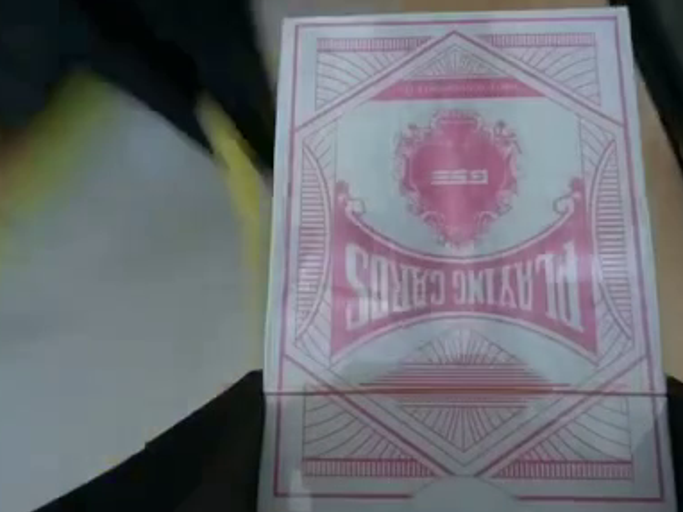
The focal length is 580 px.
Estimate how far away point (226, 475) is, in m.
0.08
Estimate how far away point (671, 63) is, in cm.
30.1
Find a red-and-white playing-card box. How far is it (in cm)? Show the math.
Location: (462, 237)
Endpoints: (272, 266), (653, 266)
Span in the image = 653 - 272 = 381 px
True span ≈ 6.8 cm
Distance = focal length * true span / span in the image = 580 * 6.8 / 381 = 10.4 cm
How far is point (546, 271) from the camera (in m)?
0.10
